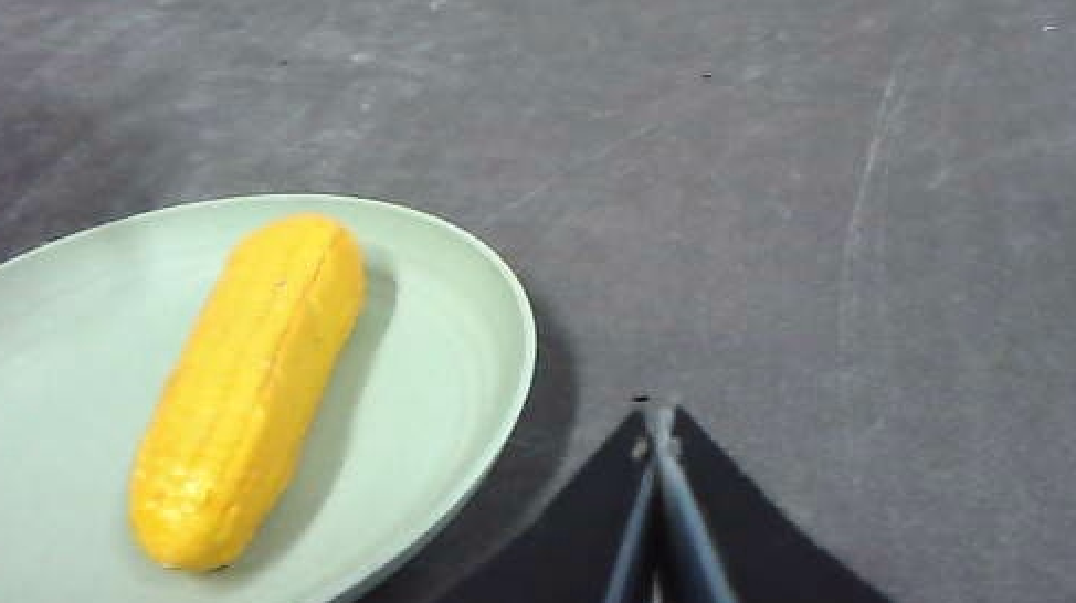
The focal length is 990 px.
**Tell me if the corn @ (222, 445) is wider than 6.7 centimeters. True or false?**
False.

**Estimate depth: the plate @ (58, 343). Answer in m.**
0.325 meters.

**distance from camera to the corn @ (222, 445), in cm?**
24.6 centimeters.

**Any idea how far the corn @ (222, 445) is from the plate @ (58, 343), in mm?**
118 millimeters.

